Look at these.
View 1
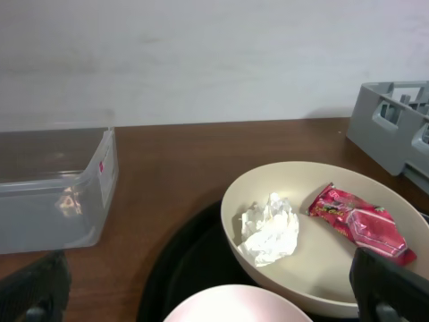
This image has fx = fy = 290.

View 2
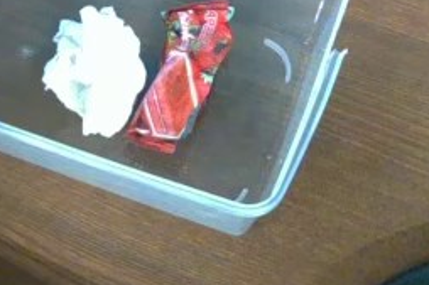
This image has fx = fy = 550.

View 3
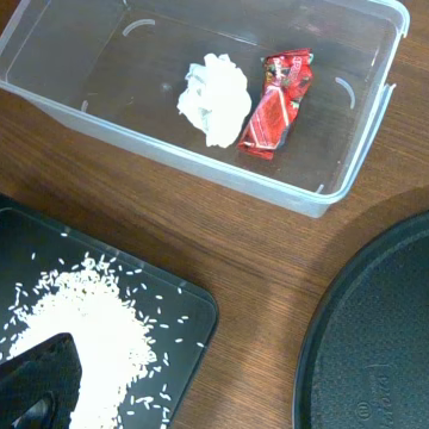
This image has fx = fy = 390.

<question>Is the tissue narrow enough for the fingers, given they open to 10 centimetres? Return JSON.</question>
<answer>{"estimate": true}</answer>
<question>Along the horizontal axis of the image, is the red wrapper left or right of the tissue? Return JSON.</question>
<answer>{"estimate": "right"}</answer>
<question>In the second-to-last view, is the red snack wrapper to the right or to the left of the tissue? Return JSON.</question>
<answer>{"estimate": "right"}</answer>
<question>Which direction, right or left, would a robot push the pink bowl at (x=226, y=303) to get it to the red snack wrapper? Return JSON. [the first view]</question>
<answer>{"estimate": "right"}</answer>
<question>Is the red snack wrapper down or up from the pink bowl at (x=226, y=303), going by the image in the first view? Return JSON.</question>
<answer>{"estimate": "up"}</answer>
